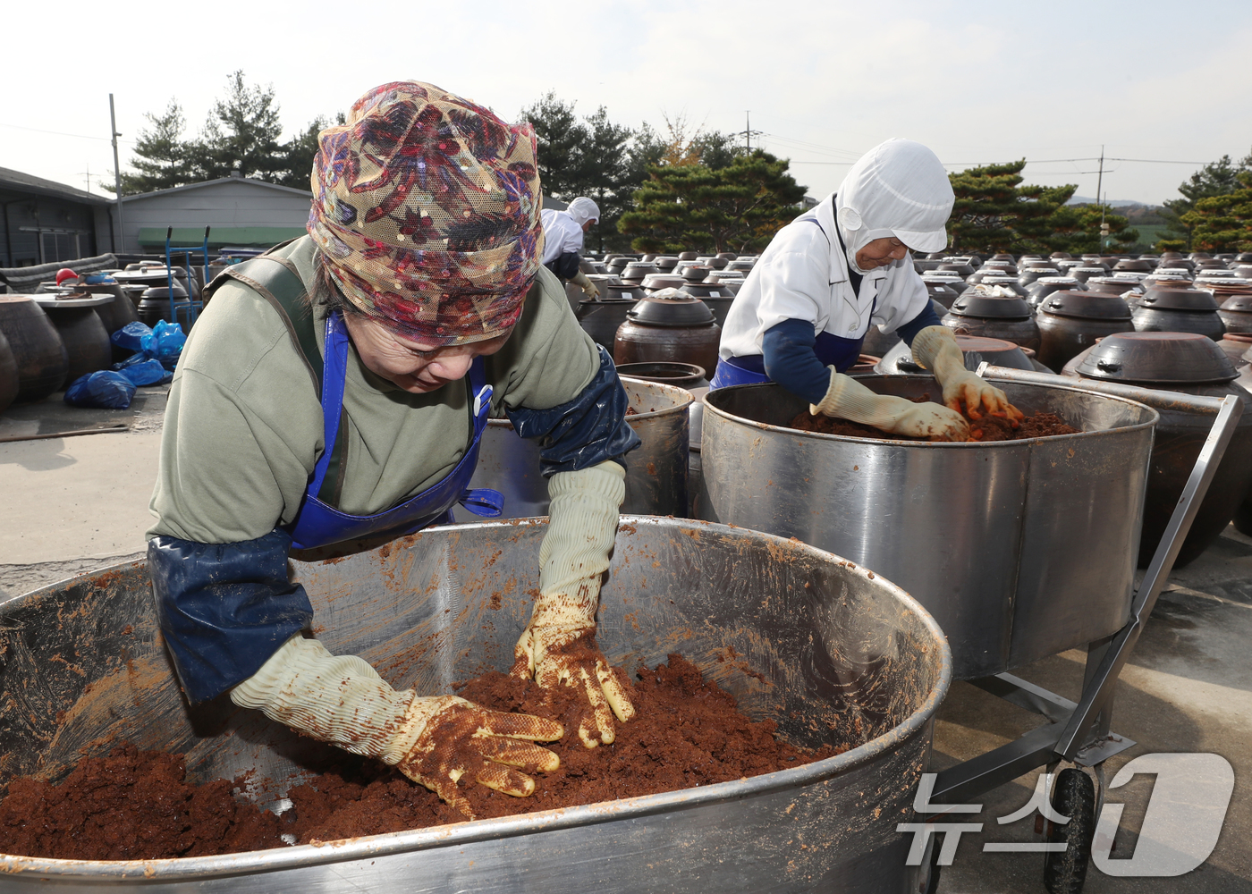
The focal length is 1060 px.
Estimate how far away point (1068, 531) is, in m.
2.265
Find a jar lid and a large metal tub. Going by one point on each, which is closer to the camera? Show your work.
Jar lid: at (1157, 358), depth ≈ 370.2 cm
Large metal tub: at (951, 511), depth ≈ 218.5 cm
Depths: 218.5 < 370.2
Answer: large metal tub
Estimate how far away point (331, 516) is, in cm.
183.6
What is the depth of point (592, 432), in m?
2.119
